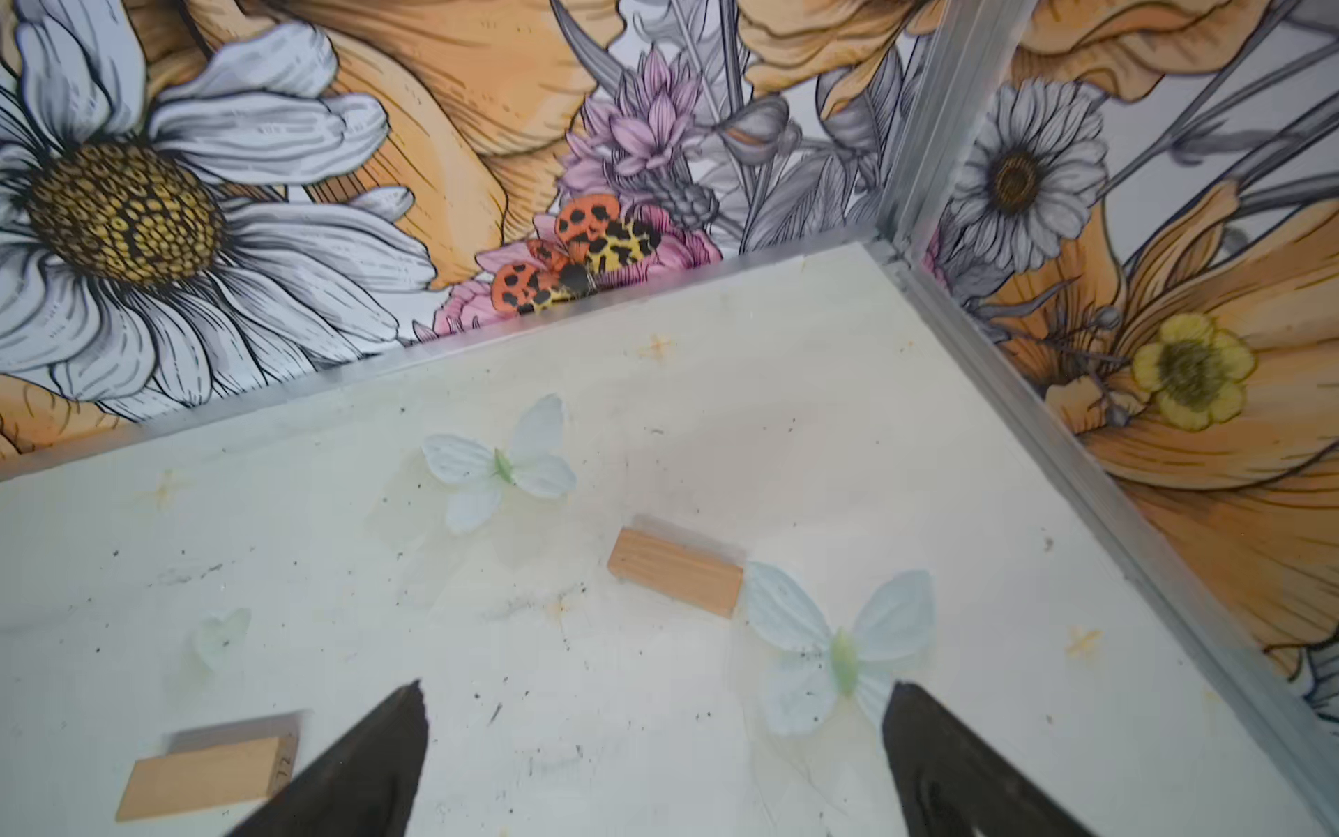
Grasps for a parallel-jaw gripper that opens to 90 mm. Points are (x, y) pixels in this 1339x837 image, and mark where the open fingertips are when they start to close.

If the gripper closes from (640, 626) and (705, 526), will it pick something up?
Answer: Yes

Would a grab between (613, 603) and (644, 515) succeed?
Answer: Yes

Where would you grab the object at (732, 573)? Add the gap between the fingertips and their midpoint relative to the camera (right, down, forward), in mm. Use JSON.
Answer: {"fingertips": [[662, 614], [688, 534]], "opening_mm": 47, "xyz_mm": [11, 72, 278]}

